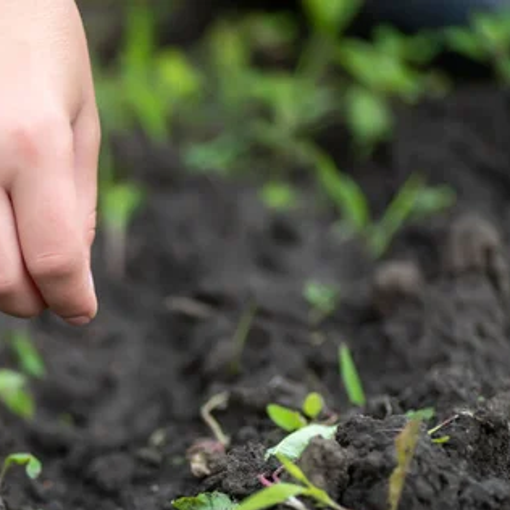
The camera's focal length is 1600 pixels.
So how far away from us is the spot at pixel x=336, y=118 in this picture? The spot at pixel x=336, y=118 appears at a camera distance of 36in.
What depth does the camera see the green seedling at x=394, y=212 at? The green seedling at x=394, y=212 appears at a camera distance of 32in.
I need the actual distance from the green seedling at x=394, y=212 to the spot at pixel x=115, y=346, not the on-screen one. Measured point to point, the green seedling at x=394, y=212 and the spot at pixel x=115, y=346 are 7in apart.
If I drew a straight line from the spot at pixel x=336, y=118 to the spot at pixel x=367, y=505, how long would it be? The spot at pixel x=336, y=118 and the spot at pixel x=367, y=505 sit about 19in from each other.
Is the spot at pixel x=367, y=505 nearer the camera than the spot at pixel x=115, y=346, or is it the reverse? Of the spot at pixel x=367, y=505 and the spot at pixel x=115, y=346, the camera is closer to the spot at pixel x=367, y=505.
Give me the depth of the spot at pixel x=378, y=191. From the viewpoint of this photo, the spot at pixel x=378, y=191 is 34in away.
